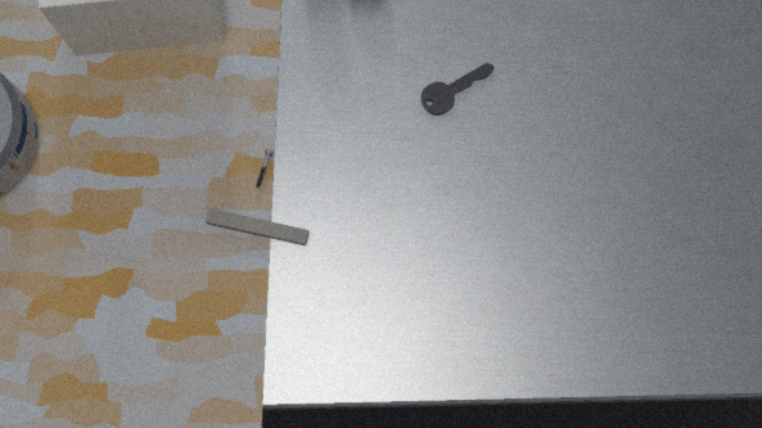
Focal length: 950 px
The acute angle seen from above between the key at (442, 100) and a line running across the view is 31°.
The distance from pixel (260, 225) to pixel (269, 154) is 4.5 centimetres.
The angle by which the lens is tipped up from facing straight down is 14°.
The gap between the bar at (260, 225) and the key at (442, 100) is 10.4 centimetres.
